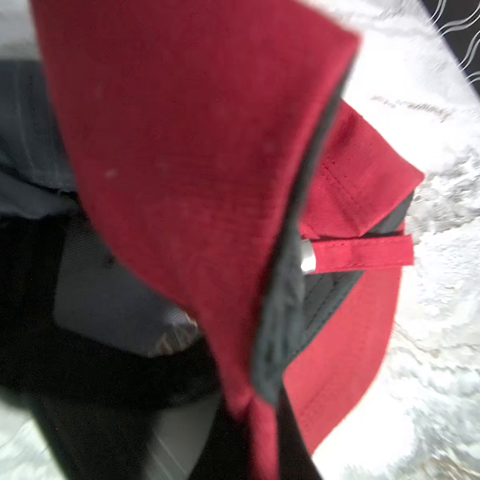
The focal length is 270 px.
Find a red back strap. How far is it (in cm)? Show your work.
Position in the image: (365, 251)
Edge pixels: (361, 238), (364, 270)
Apparent size = √((364 - 361)² + (270 - 238)²) = 32 px
Real size ≈ 1.7 cm
Depth = focal length × real size / apparent size = 270 × 1.7 / 32 = 14.3 cm
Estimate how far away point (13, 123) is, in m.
0.118
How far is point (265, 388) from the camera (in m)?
0.079
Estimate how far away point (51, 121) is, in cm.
12.1
